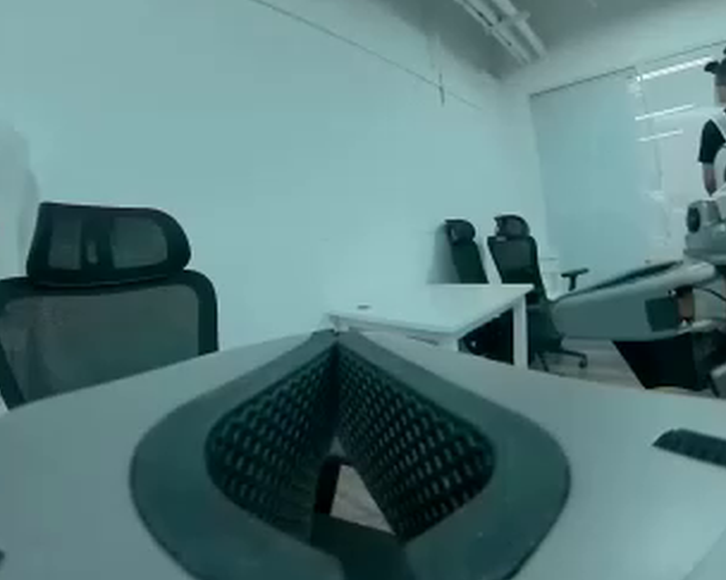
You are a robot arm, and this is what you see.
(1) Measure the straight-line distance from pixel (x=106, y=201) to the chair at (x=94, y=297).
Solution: around 0.506 m
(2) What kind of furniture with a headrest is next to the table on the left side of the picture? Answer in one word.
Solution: Chair
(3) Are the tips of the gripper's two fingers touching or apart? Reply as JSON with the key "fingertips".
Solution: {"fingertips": "touching"}
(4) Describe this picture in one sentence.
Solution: A wrist or gripper camera with dark, textured gripper fingers in front looks across a white table in an office with black mesh chairs, another white desk, a robot arm and a partly visible person at the right edge.
